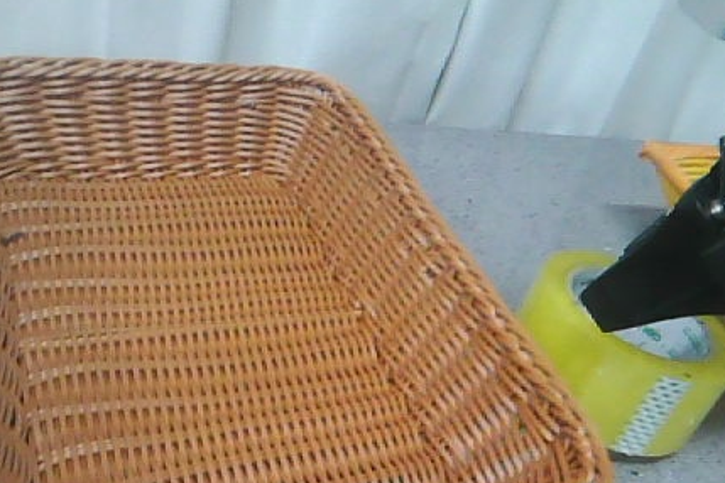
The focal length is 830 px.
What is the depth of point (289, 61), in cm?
58.9
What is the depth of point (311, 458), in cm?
35.3
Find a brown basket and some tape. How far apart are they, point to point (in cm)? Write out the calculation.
Brown basket: pixel (193, 289), depth ≈ 41.8 cm
Tape: pixel (646, 382), depth ≈ 37.4 cm
Difference across the image ≈ 21.6 cm
Depth difference = 41.8 - 37.4 = 4.4 cm
Total distance = sqrt(difference across the image^2 + depth difference^2) = sqrt(21.6^2 + 4.4^2) = 22.0 cm
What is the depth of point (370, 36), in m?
0.58
